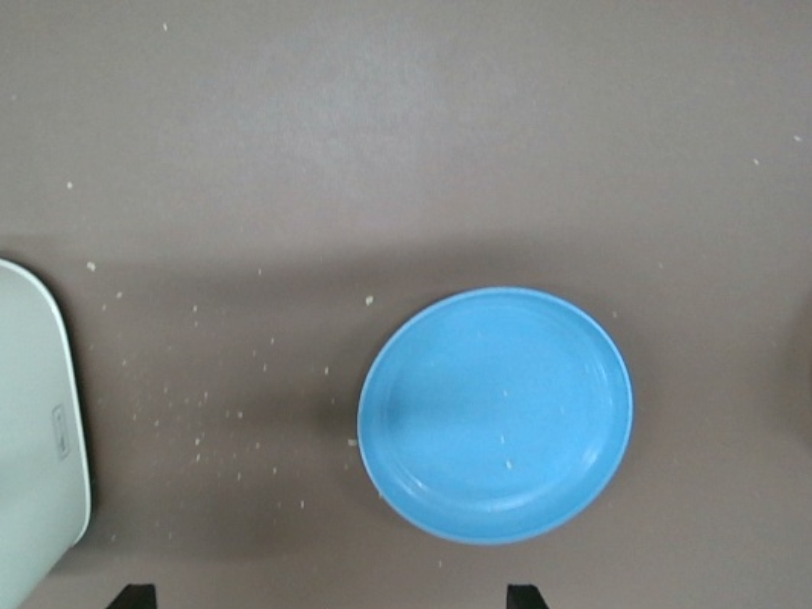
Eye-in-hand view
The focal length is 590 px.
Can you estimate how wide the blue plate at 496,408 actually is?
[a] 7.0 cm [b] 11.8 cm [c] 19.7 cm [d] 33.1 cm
c
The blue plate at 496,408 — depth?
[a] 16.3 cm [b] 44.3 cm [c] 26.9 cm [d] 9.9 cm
b
